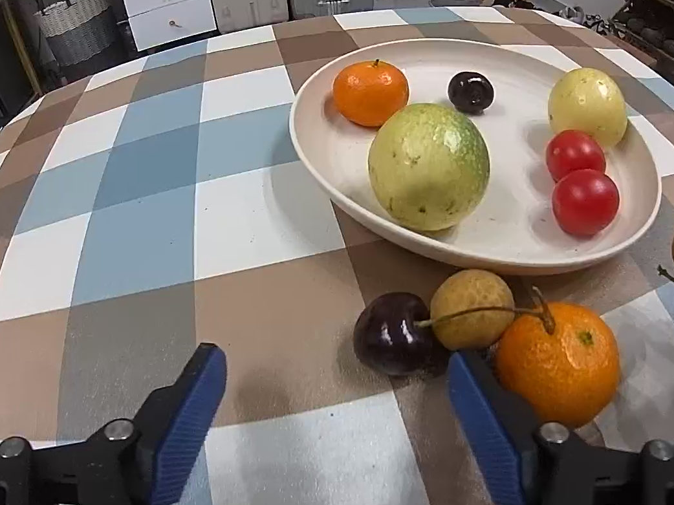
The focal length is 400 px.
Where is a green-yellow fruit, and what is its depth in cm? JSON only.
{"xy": [429, 166], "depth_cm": 15.6}
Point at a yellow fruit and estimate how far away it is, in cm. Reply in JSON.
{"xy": [587, 107], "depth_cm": 19.4}
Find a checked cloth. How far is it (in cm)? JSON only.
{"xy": [140, 204], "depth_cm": 22.8}
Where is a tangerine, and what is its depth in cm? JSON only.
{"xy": [370, 95], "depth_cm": 23.3}
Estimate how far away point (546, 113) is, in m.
0.254
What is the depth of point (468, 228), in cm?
19.4
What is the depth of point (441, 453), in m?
0.130
